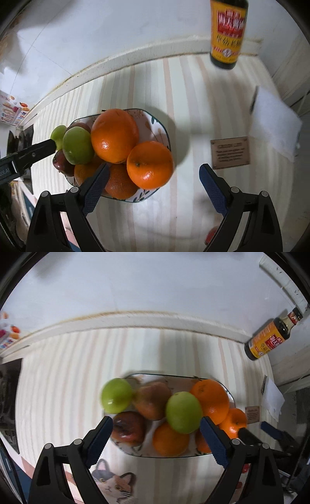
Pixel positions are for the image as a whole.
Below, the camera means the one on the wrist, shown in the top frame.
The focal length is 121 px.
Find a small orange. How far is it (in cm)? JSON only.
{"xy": [150, 164], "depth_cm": 12.9}
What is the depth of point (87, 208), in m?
0.061
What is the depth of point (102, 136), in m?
0.145
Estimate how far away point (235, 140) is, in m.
0.169
